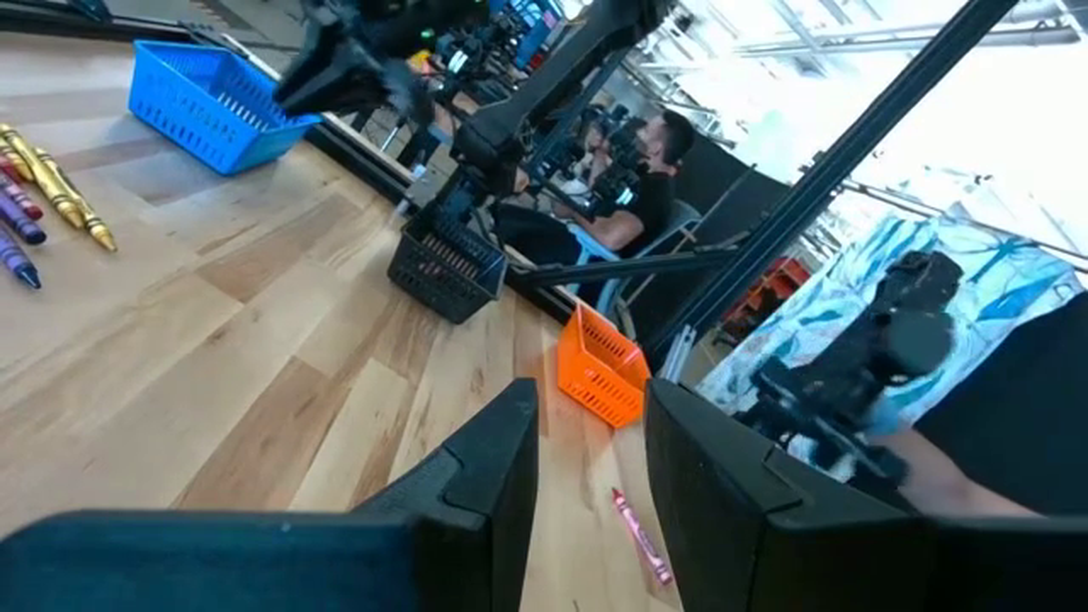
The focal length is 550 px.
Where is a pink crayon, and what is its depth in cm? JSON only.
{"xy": [633, 526], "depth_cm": 48.6}
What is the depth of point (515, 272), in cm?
78.2
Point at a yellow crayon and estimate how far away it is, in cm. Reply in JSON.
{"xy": [99, 232], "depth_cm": 32.4}
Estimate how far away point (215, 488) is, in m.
0.26
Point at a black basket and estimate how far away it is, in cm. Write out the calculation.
Location: (447, 269)
Edges: (402, 237), (496, 298)
Size in the image = √((496 − 402)² + (298 − 237)²) = 112 px
True size ≈ 10.6 cm
Depth = focal length × true size / size in the image = 550 × 10.6 / 112 = 52.1 cm
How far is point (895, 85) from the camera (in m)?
0.67
